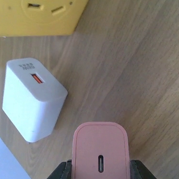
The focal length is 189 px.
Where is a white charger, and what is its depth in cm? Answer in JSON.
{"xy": [31, 101], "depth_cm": 13.3}
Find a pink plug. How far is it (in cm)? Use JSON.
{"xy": [100, 151], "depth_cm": 9.0}
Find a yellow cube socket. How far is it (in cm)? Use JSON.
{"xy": [25, 9], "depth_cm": 8.7}
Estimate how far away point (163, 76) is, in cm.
9.8
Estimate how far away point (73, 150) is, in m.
0.090
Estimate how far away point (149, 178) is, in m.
0.072
